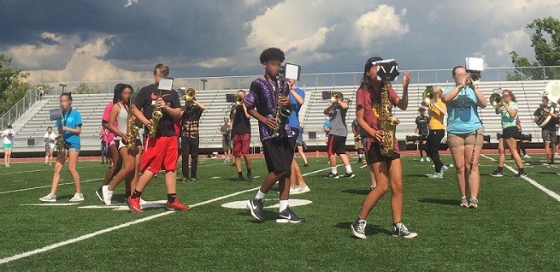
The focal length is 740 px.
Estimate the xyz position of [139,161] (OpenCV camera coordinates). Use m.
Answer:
(-2.05, 0.37, 10.69)

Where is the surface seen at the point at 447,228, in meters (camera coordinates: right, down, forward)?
(1.74, 0.97, 7.79)

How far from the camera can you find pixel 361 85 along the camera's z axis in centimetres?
739

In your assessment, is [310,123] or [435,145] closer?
[435,145]

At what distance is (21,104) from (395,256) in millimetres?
47215

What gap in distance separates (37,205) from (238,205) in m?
3.16

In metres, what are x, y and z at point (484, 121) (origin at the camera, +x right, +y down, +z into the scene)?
(12.05, -0.83, 44.31)

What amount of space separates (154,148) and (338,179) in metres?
7.26

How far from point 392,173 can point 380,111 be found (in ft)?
2.02

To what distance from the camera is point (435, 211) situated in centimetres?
942

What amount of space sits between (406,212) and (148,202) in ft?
13.6

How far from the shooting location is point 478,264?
5.74 metres

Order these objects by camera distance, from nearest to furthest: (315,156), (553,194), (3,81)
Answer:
(553,194), (315,156), (3,81)

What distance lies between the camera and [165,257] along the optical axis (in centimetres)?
615

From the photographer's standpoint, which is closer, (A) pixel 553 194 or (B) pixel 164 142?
(B) pixel 164 142

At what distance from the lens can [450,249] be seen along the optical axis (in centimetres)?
646

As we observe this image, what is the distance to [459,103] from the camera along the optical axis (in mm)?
9960

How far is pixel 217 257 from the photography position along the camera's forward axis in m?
6.14

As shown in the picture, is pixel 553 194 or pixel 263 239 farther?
pixel 553 194

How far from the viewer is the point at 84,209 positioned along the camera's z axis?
10395 mm

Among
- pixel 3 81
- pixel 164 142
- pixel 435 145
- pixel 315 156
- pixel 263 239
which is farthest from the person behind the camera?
pixel 3 81

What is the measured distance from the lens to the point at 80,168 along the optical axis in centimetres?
2614

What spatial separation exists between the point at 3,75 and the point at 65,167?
153 ft
